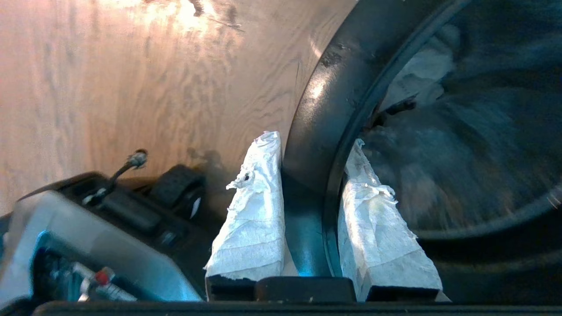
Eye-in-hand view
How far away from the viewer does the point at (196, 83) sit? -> 0.585 m
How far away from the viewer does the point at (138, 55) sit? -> 0.606 m
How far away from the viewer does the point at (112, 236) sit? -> 0.424 m
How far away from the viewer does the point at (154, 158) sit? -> 0.673 m
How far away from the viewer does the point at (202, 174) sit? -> 0.645 m
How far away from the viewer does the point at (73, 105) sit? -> 0.696 m
